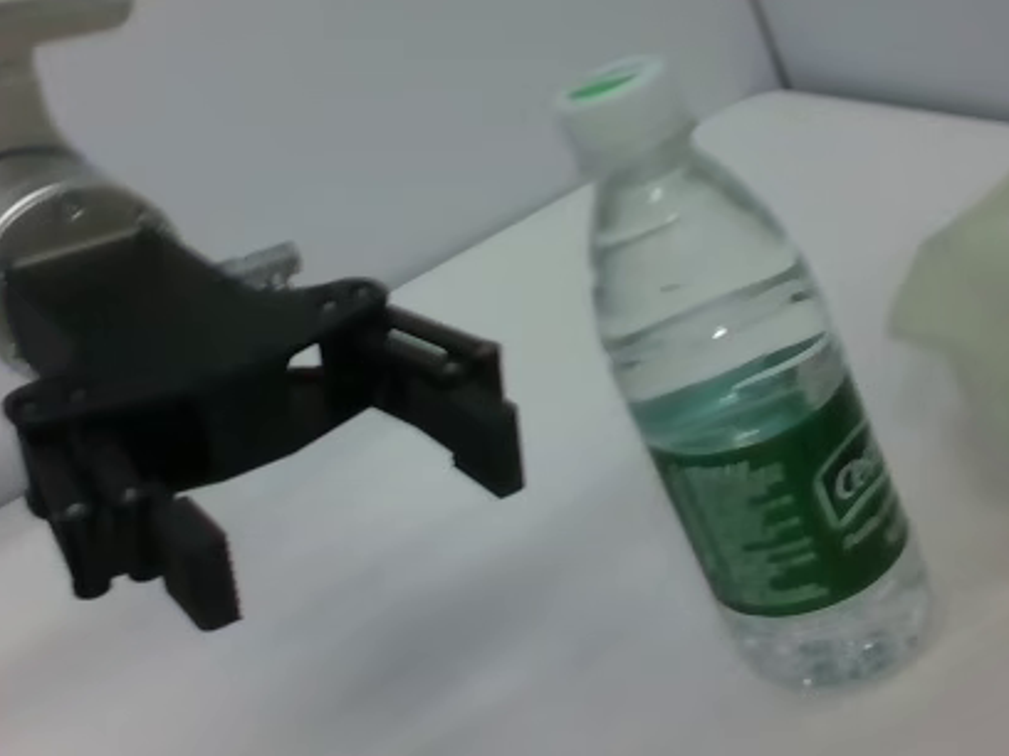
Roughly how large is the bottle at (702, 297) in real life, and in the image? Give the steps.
Physical size ~ 18.2 cm
Edge pixels: (613, 67), (851, 682)
Apparent size = sqrt((851 - 613)**2 + (682 - 67)**2) = 659 px
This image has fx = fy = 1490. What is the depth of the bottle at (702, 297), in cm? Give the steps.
Distance from the camera = focal length * physical size / apparent size = 1490 * 18.2 / 659 = 41.2 cm
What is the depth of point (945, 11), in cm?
72.9
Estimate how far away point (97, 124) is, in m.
0.79
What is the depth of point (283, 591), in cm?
59.4
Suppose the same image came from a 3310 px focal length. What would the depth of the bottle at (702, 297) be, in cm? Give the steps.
Distance from the camera = focal length * physical size / apparent size = 3310 * 18.2 / 659 = 91.4 cm
